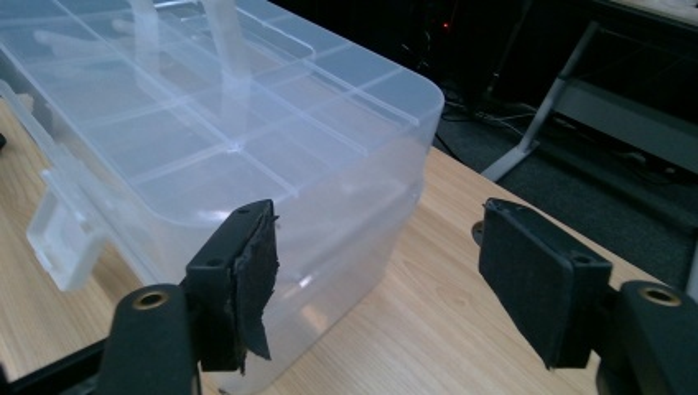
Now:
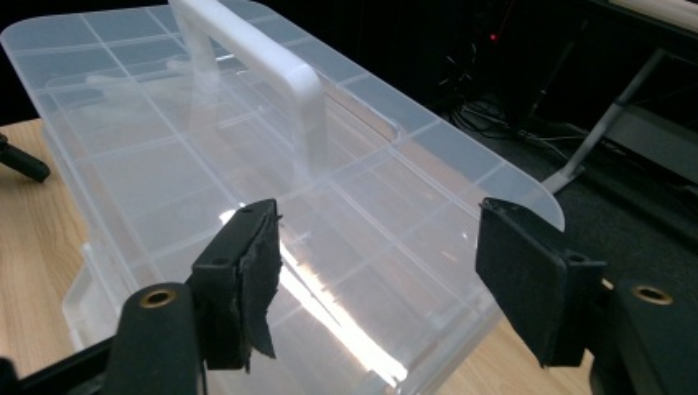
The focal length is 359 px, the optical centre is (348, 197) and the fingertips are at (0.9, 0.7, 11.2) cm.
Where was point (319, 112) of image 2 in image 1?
[230, 9]
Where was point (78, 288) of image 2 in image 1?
[42, 215]
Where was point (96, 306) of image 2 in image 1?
[60, 234]
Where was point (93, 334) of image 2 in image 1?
[60, 258]
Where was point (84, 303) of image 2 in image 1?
[49, 232]
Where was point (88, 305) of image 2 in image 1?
[52, 234]
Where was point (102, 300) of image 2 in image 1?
[68, 220]
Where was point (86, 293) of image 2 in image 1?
[49, 221]
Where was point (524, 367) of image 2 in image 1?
[459, 275]
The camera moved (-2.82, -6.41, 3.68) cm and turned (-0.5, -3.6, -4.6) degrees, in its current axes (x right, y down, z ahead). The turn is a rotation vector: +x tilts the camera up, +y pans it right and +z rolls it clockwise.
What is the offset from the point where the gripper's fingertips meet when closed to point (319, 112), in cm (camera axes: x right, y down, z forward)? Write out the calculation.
Same point in image 1: (230, 9)
Lens distortion: small
Without the rotation = (230, 9) rotated by (0.5, 3.6, 4.6) degrees = (269, 0)
Disparity in y = 0 - 112 = -112 px
Pixels from centre = 0 - 197 = -197 px
Depth = (focal length · move down - pixels from centre · move ahead) / disparity = (359 · (-6.41) - (-197) · 3.68) / (-112) = (-2301.19 - (-724.96)) / (-112) = -1576.23 / (-112) = 14.1 cm
Right of the camera = (x - centre x) · depth / focal length = (319 - 348) · 14.1 / 359 = -1.1 cm
Down from the camera = (y - centre y) · depth / focal length = (112 - 197) · 14.1 / 359 = -3.3 cm
From the fingertips = (right, down, depth) - fingertips = (-1.1, -3.3, 14.1) - (0.9, 0.7, 11.2) = (-2.0, -4.0, 2.9) cm
Between the fingers? no
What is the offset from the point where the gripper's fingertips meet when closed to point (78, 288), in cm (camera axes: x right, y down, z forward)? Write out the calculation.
Same point in image 1: (42, 215)
Lens distortion: small
Without the rotation = (42, 215) rotated by (0.5, 3.6, 4.6) degrees = (79, 189)
Disparity in y = 189 - 288 = -99 px
Pixels from centre = 189 - 197 = -8 px
Depth = (focal length · move down - pixels from centre · move ahead) / disparity = (359 · (-6.41) - (-8) · 3.68) / (-99) = (-2301.19 - (-29.44)) / (-99) = -2271.75 / (-99) = 22.9 cm
Right of the camera ≈ -17.4 cm
Down from the camera ≈ 5.9 cm
From the fingertips = (right, down, depth) - fingertips = (-17.4, 5.9, 22.9) - (0.9, 0.7, 11.2) = (-18.3, 5.2, 11.7) cm
Between the fingers? no
